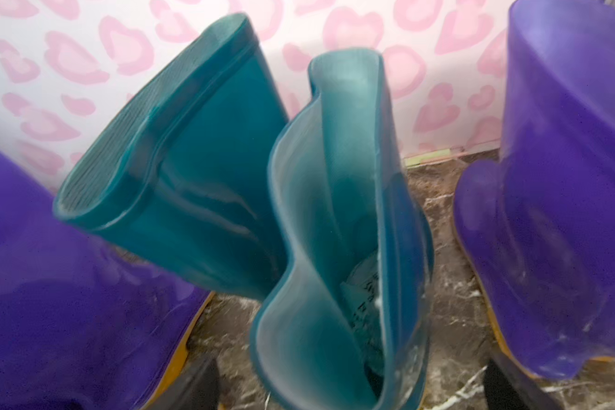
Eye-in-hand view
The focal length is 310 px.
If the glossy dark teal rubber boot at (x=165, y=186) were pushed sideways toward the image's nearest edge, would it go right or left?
Left.
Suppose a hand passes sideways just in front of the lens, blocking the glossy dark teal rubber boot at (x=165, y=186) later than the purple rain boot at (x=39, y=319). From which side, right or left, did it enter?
Left.
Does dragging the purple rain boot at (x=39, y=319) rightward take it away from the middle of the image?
No.
